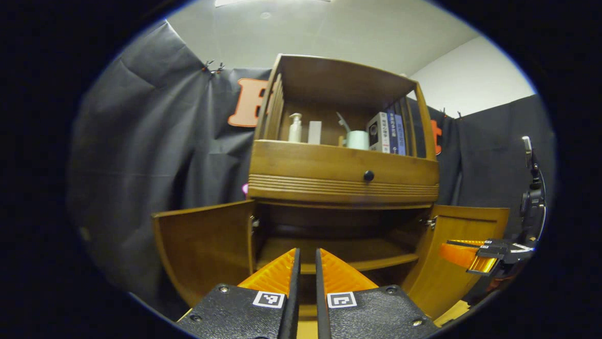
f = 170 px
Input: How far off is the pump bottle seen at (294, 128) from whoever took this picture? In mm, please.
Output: 636 mm
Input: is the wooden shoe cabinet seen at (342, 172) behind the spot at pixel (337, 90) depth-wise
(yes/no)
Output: No
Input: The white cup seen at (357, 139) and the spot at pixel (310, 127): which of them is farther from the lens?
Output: The spot at pixel (310, 127)
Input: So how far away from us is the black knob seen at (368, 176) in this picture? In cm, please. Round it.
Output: 36 cm
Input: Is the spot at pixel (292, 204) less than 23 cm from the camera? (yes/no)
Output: No
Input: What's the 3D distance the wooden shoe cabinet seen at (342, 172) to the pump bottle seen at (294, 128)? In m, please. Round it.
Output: 0.36 m
